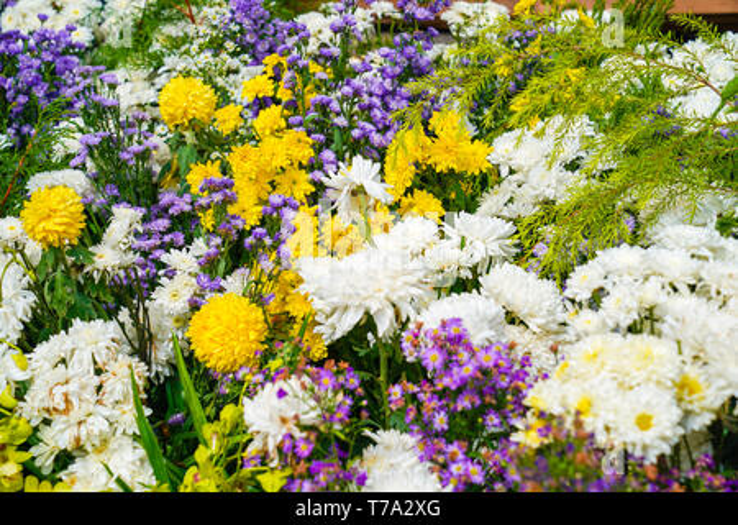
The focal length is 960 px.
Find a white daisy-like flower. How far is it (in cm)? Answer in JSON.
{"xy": [364, 291], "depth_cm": 80.8}
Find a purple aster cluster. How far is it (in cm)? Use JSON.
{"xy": [460, 401], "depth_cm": 76.0}
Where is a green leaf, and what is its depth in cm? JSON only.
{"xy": [150, 438], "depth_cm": 83.5}
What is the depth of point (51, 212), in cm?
88.2
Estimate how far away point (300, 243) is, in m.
0.979
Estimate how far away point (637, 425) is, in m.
0.693
